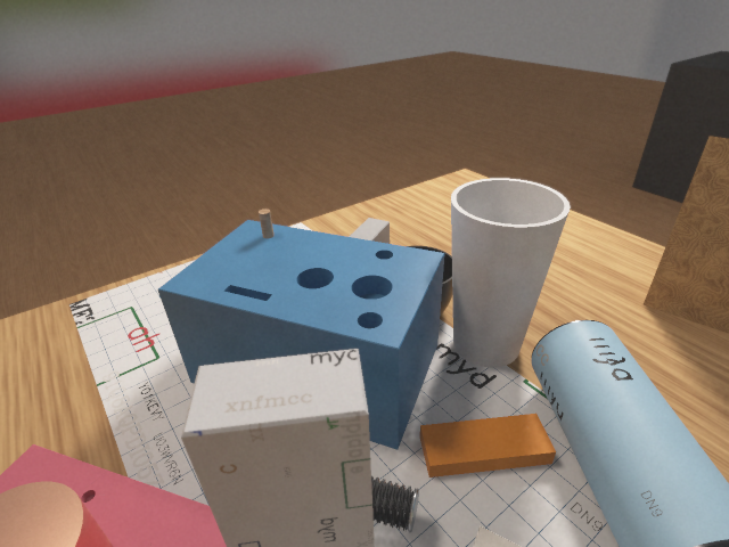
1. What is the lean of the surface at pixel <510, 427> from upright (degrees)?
90
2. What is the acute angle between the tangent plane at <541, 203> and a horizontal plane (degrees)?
85
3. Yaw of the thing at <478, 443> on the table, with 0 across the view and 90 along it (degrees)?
6
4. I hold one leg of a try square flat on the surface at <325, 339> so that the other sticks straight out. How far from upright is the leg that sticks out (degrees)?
90
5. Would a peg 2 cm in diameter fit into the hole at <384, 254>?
no
